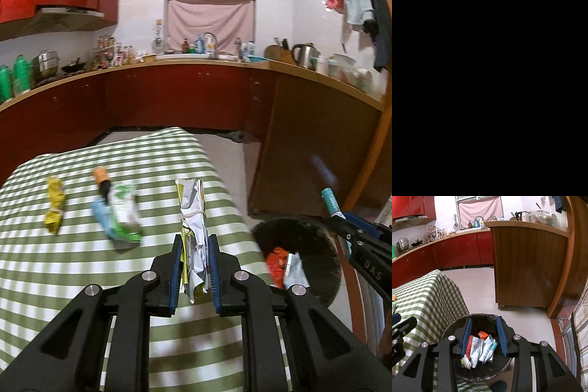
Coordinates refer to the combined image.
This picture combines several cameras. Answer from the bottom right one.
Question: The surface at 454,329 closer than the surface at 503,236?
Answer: yes

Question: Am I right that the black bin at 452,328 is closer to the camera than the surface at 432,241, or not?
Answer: yes

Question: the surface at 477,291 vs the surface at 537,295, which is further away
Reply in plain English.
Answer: The surface at 477,291.

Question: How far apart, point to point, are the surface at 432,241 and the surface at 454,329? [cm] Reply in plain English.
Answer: My estimate is 237.6 cm.

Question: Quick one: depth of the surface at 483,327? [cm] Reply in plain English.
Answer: Close to 31.7 cm.

